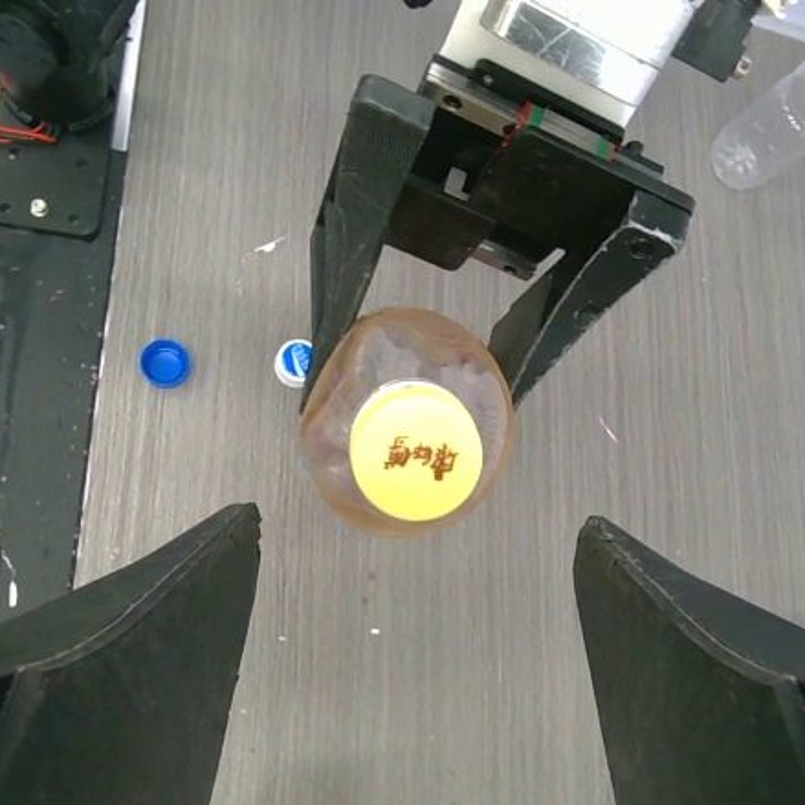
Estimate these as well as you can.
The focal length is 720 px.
In the pointing direction, the distance still to close between the jaws and the blue cap at (164, 362) is 25.5 centimetres.
To center on the blue cap at (164, 362), the arm must translate left.
Along where the gripper points, the separation between its tips and the yellow cap at (417, 457) is 1.7 centimetres.
